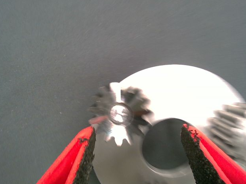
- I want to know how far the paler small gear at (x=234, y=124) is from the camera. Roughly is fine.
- about 10 centimeters
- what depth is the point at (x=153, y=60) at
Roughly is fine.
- about 13 centimeters
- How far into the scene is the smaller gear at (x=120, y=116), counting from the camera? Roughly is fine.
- about 10 centimeters
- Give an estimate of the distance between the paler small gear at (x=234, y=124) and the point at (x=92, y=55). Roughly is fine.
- about 12 centimeters
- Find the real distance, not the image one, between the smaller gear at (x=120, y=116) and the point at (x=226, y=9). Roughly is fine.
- about 12 centimeters
